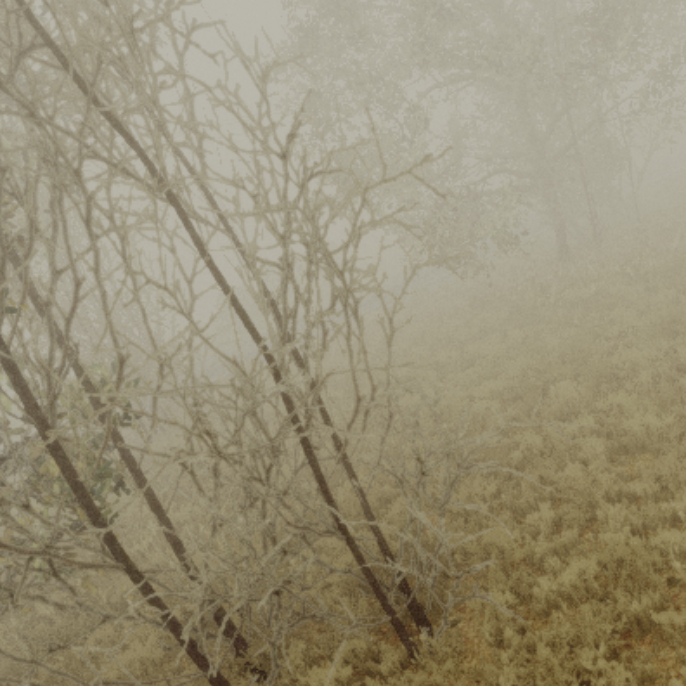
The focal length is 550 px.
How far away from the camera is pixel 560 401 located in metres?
8.66

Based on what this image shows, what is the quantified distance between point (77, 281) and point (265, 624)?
13.5 ft

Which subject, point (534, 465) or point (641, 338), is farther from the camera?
point (641, 338)

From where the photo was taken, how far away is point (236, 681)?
19.0 ft

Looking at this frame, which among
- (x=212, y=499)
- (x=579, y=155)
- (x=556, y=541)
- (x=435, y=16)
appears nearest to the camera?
(x=212, y=499)

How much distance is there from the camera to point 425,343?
589 inches

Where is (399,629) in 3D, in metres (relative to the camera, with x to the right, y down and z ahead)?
(0.59, 2.94, 5.38)

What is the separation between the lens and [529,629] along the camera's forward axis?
16.5 feet

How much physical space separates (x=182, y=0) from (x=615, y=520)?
6203 mm

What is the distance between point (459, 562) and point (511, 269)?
15.1 metres

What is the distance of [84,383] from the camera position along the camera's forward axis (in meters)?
6.25

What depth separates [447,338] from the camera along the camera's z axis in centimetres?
1552

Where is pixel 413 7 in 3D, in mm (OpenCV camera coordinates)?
(1746, -7634, 13481)

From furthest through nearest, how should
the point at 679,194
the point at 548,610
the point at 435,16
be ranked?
the point at 679,194
the point at 435,16
the point at 548,610

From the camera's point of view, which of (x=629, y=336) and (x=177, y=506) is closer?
(x=629, y=336)

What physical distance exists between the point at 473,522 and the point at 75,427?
210 inches

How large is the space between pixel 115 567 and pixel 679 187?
23.6 meters

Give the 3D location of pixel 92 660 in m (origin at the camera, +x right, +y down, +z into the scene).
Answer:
(-3.36, 4.38, 7.72)

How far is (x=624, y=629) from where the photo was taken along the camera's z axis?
4686 millimetres

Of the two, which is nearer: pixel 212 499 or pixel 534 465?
pixel 212 499

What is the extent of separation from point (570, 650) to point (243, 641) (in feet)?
11.7

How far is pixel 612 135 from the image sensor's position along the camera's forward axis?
58.2 feet
